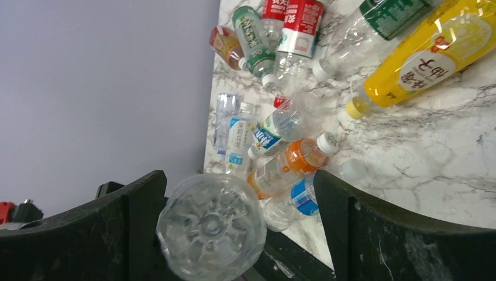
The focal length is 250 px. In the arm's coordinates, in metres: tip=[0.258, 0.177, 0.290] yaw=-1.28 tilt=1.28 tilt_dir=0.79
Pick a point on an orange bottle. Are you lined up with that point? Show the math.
Orange bottle: pixel (302, 158)
Where the gripper would land if it went straight down: (440, 170)
Gap right in the image ≈ -0.169 m
Gap up in the image ≈ 0.022 m
Image right, in the arm's axes = (cos(yaw), sin(yaw)) = (cos(-1.28), sin(-1.28)) = (0.287, -0.958)
Image up, in the arm's axes = (-sin(yaw), cos(yaw)) = (0.958, 0.287)
Move = gap right · image right + gap up · image up = -0.169 · (0.287, -0.958) + 0.022 · (0.958, 0.287) = (-0.027, 0.168) m
Target = tip + move = (0.258, 0.177) + (-0.027, 0.168) = (0.231, 0.345) m
Length of the move = √((-0.027)² + 0.168²) = 0.170 m
Lined up (within 0.02 m)? 0.170 ≥ 0.02, so no
